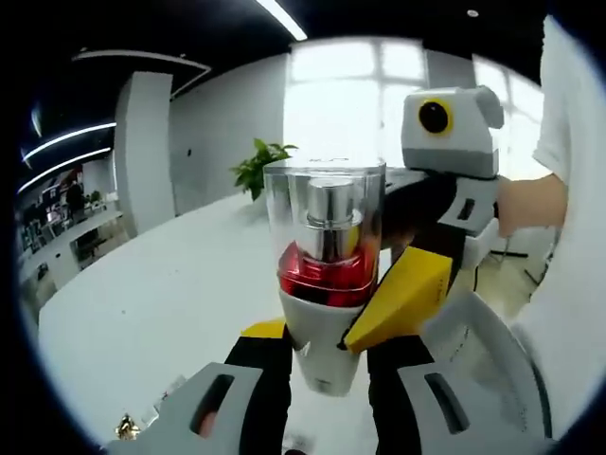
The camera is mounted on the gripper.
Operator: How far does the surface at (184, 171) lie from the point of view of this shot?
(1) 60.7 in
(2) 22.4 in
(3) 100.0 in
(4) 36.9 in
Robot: (3) 100.0 in
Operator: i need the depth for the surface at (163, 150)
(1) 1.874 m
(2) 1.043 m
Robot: (1) 1.874 m
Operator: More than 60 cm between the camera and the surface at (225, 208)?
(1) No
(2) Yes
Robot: (2) Yes
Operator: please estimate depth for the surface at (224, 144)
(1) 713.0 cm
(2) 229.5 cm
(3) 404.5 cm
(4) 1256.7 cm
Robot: (2) 229.5 cm
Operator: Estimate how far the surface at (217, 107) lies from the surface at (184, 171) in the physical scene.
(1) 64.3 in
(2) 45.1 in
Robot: (2) 45.1 in
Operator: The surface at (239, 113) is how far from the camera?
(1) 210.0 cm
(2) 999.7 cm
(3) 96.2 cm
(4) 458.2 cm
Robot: (1) 210.0 cm
